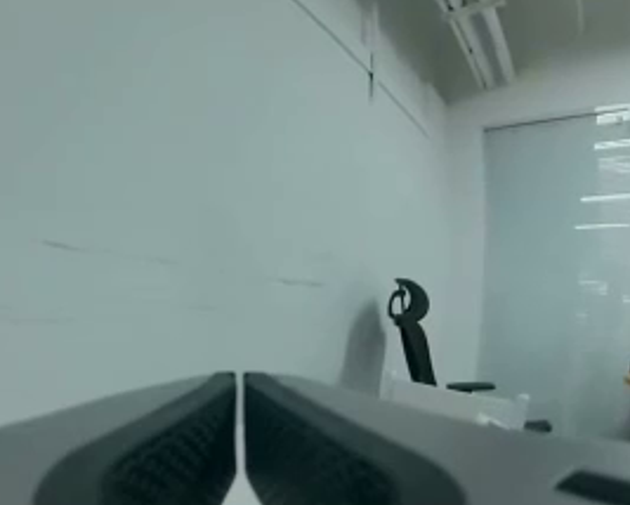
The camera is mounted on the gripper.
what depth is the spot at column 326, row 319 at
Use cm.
138 cm
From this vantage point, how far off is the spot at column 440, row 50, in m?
2.98 m
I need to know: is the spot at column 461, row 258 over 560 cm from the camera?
No
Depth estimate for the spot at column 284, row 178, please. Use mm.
1160 mm
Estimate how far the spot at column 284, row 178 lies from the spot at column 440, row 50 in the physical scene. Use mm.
2743 mm
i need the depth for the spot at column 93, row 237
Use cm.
66 cm
